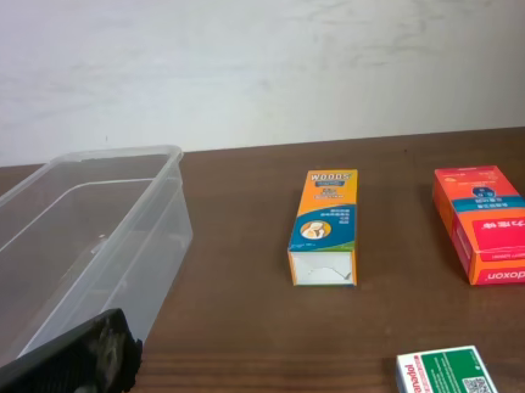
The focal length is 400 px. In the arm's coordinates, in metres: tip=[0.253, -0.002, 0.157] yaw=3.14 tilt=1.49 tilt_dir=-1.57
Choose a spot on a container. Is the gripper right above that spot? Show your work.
Container: at (70, 250)
Where the gripper would land: below the picture
Offset right in the picture ≈ -0.268 m
Offset up in the picture ≈ 0.248 m
Picture right, in the arm's axes = (cos(yaw), sin(yaw)) = (cos(3.14), sin(3.14)) = (-1.000, 0.002)
Picture up, in the arm's axes = (-sin(yaw), cos(yaw)) = (-0.002, -1.000)
Move = offset right × picture right + offset up × picture up = -0.268 × (-1.000, 0.002) + 0.248 × (-0.002, -1.000) = (0.268, -0.249) m
Target = tip + move = (0.253, -0.002) + (0.268, -0.249) = (0.521, -0.251) m
Distance to move = √(0.268² + (-0.249)²) = 0.366 m
Lined up (within 0.02 m)? 0.366 ≥ 0.02, so no
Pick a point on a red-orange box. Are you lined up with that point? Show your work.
Red-orange box: at (508, 247)
Where the gripper would land: below the picture
Offset right in the picture ≈ 0.139 m
Offset up in the picture ≈ 0.184 m
Picture right, in the arm's axes = (cos(yaw), sin(yaw)) = (cos(3.14), sin(3.14)) = (-1.000, 0.002)
Picture up, in the arm's axes = (-sin(yaw), cos(yaw)) = (-0.002, -1.000)
Move = offset right × picture right + offset up × picture up = 0.139 × (-1.000, 0.002) + 0.184 × (-0.002, -1.000) = (-0.139, -0.184) m
Target = tip + move = (0.253, -0.002) + (-0.139, -0.184) = (0.114, -0.186) m
Distance to move = √((-0.139)² + (-0.184)²) = 0.231 m
Lined up (within 0.02 m)? 0.231 ≥ 0.02, so no
